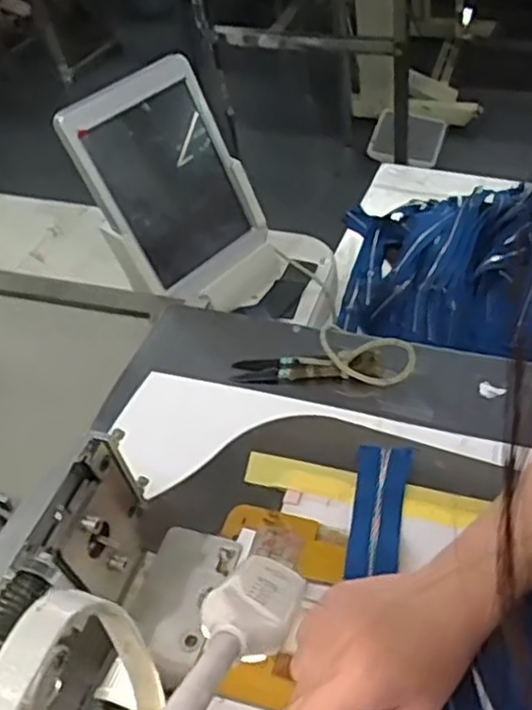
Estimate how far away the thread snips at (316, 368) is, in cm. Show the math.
Edges: (233, 376), (383, 368)
Actual span ≈ 11.7 cm
Apparent span = √((383 - 233)² + (376 - 368)²) = 150 px
Focal length ≈ 690 px
Distance from the camera = focal length · actual span / apparent span = 690 · 11.7 / 150 = 53.8 cm
